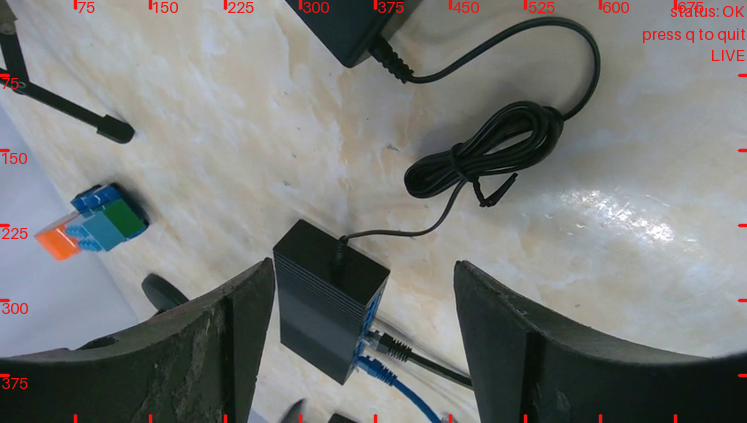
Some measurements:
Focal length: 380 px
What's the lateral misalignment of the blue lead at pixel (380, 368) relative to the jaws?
9 millimetres to the right
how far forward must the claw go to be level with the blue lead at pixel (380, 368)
15 millimetres
